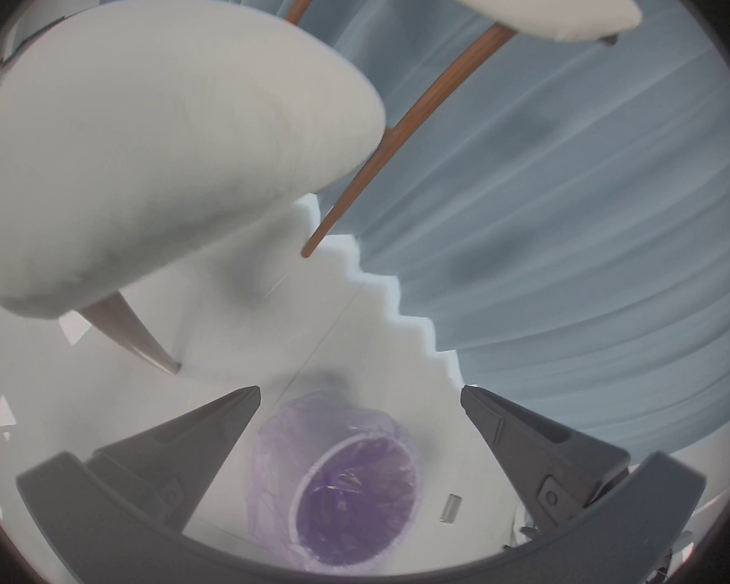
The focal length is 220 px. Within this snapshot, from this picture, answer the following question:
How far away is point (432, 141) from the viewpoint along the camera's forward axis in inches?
14.19

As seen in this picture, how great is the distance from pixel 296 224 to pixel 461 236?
17.86 inches

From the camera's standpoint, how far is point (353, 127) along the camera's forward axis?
0.123 meters

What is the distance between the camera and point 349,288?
0.641 meters

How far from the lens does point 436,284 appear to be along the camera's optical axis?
590 millimetres

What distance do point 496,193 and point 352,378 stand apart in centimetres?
54.3

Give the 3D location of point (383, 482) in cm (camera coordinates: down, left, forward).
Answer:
(33.6, -3.6, 30.5)

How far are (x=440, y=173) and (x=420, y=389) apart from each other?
646 mm

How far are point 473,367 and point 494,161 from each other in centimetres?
70.2

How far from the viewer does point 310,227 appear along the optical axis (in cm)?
61.8

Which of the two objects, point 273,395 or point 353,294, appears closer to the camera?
point 273,395

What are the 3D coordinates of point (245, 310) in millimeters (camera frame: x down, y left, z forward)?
(43, 265, 437)

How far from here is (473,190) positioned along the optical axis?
364 millimetres

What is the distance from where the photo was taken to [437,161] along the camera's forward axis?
41.7cm

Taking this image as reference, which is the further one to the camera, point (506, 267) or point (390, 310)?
point (390, 310)

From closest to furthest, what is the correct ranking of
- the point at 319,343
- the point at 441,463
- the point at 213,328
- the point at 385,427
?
the point at 385,427
the point at 213,328
the point at 319,343
the point at 441,463

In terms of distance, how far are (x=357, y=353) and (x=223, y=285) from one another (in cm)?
38.1

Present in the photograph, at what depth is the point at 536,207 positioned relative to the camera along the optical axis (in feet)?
1.269

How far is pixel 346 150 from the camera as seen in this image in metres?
0.125

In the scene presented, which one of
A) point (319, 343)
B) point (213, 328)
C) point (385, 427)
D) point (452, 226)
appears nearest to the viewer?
point (385, 427)

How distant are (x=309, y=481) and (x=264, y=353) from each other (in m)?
0.297

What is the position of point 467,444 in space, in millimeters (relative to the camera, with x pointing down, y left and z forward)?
(632, -431, 738)

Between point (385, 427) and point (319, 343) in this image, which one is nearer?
point (385, 427)
